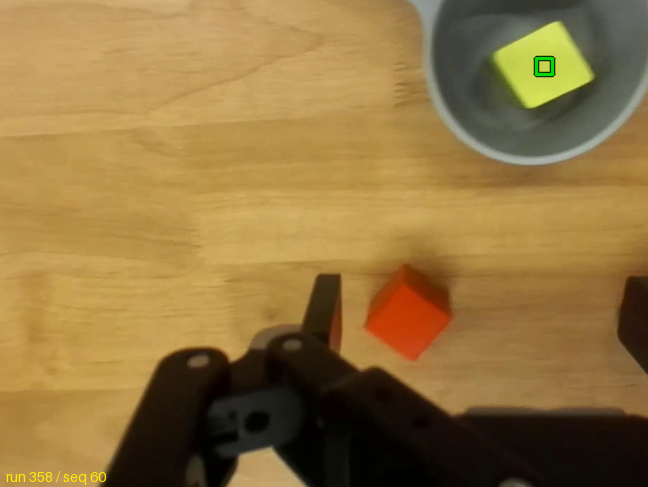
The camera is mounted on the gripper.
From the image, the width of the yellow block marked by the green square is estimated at 31 mm.
